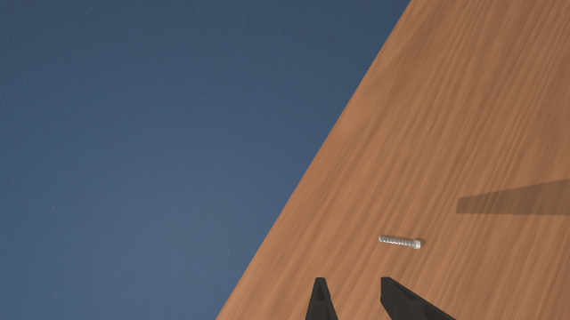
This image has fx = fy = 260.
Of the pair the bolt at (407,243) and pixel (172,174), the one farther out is pixel (172,174).
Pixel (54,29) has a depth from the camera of 1.21 m.
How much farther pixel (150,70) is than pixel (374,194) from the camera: 0.90 m.
